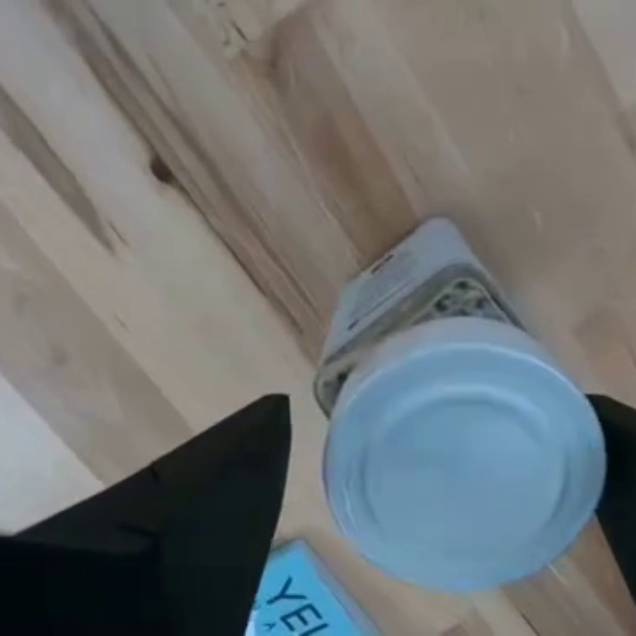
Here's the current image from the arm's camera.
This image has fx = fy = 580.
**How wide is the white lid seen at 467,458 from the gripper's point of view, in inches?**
Roughly 1.7 in.

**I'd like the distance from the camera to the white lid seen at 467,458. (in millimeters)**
Roughly 88 mm.

